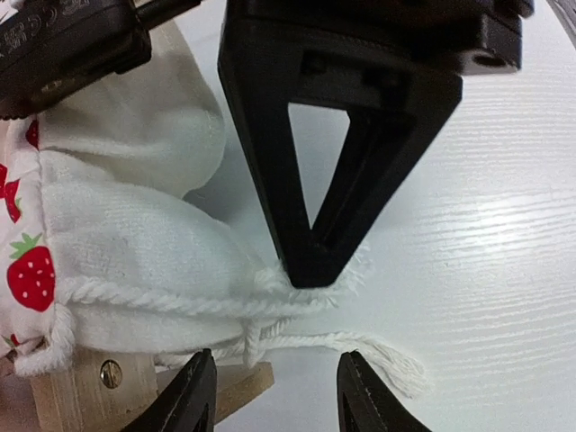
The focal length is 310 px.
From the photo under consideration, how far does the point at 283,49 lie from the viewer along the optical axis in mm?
55

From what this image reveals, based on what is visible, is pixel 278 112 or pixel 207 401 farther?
pixel 207 401

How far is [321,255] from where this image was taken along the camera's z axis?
9.5cm

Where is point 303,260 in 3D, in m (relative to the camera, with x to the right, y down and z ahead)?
(0.008, 0.015, 0.095)

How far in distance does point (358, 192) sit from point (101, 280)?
0.243ft

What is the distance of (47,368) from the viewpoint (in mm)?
50

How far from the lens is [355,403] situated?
7.8 cm

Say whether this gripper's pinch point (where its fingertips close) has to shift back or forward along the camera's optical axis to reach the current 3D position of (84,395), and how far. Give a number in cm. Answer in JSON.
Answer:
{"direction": "back", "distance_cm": 3.6}

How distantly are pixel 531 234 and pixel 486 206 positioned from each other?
3.1cm

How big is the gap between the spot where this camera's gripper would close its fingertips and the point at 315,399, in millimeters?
79

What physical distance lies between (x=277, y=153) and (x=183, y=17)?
0.298 m

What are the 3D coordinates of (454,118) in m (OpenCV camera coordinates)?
(0.104, -0.055, 0.156)

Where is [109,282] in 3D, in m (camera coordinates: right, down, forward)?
(-0.039, 0.016, 0.062)

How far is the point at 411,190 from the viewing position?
0.517 feet

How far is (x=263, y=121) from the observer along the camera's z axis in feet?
0.219

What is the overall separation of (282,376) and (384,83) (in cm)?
15.7

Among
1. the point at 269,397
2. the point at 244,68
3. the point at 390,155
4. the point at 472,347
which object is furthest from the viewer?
the point at 269,397

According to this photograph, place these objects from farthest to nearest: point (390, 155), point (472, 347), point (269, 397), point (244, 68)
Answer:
point (269, 397), point (472, 347), point (390, 155), point (244, 68)

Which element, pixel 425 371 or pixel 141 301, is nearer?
pixel 141 301

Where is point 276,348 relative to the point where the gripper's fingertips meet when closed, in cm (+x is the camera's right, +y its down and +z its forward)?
(-0.1, 2.6, 7.1)

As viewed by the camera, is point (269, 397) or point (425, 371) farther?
point (269, 397)

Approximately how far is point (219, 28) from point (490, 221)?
0.267 m

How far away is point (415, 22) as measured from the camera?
0.052 metres

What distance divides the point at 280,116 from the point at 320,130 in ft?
0.410

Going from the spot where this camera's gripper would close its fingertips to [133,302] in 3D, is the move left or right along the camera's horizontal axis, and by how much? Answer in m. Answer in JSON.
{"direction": "left", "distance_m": 0.035}

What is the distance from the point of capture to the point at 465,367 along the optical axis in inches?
4.91

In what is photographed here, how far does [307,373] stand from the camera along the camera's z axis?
0.155 meters
